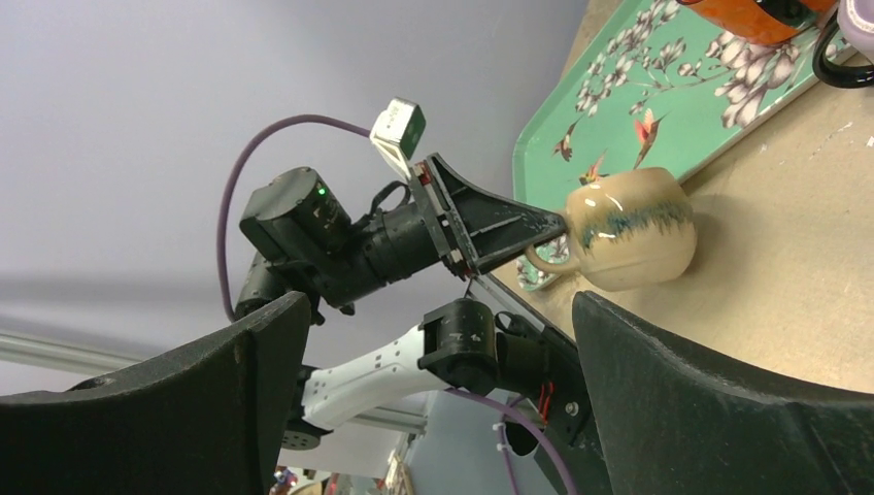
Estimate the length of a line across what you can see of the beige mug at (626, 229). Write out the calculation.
Physical span ≈ 12.6 cm
Edges: (524, 251), (692, 216)
Span in the image = sqrt((692 - 524)^2 + (251 - 216)^2) = 172 px
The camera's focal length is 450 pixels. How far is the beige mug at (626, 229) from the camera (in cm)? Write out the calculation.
Depth = focal length * physical span / span in the image = 450 * 12.6 / 172 = 33.0 cm
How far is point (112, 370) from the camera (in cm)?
66.0
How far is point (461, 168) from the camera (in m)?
0.740
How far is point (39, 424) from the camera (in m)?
0.050
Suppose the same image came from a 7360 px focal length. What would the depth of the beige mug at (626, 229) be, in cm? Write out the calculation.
Depth = focal length * physical span / span in the image = 7360 * 12.6 / 172 = 539.2 cm
